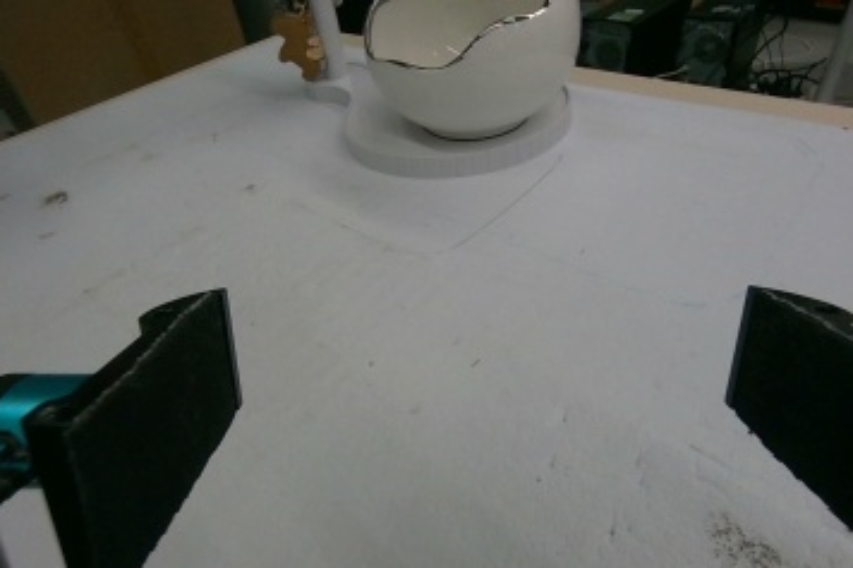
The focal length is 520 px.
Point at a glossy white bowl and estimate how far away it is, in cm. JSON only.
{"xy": [470, 58], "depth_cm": 27.7}
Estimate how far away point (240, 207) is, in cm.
33.8
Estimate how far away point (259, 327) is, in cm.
24.9
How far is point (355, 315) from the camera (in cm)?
24.7
